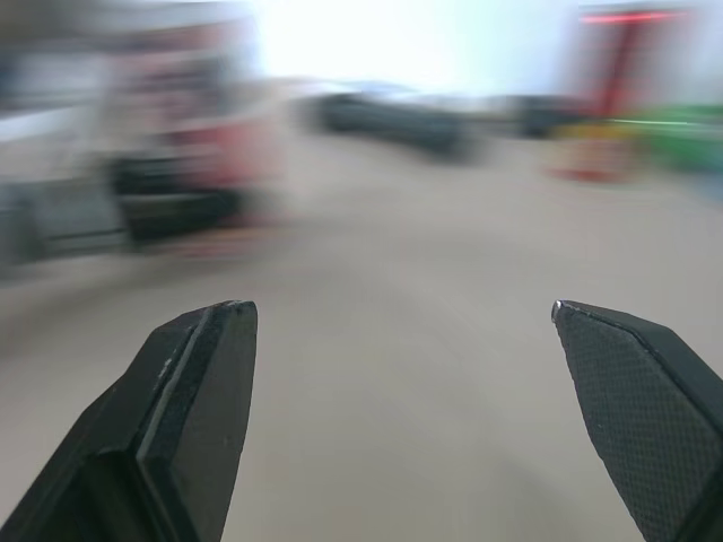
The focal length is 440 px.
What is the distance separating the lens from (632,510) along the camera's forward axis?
73 mm

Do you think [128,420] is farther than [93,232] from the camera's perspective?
No

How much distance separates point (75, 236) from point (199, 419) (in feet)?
0.851

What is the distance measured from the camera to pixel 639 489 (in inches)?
2.79

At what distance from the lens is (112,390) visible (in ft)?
0.208

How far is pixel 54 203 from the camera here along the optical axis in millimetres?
259

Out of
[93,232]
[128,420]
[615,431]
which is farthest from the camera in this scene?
[93,232]

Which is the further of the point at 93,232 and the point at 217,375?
the point at 93,232

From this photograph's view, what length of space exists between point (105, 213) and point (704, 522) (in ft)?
0.990

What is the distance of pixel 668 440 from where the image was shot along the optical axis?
6.4cm

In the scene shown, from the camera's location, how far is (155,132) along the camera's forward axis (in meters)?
0.267

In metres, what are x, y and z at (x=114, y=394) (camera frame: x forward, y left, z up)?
(0.062, 0.034, -0.017)

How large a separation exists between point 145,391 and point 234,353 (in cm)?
2.1

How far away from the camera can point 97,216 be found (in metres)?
0.271

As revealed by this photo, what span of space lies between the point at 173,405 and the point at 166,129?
0.250m

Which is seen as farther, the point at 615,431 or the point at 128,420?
the point at 615,431

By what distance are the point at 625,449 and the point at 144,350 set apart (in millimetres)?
81

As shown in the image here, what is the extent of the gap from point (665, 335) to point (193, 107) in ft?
0.879

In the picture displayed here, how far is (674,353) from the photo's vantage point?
0.069 meters

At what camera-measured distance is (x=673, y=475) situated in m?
0.063

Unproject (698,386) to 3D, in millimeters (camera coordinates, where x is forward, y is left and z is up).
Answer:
(62, -48, -16)

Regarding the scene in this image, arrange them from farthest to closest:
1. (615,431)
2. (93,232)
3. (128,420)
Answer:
(93,232)
(615,431)
(128,420)

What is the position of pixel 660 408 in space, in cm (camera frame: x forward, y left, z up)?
(6.5, -4.5, -2.0)
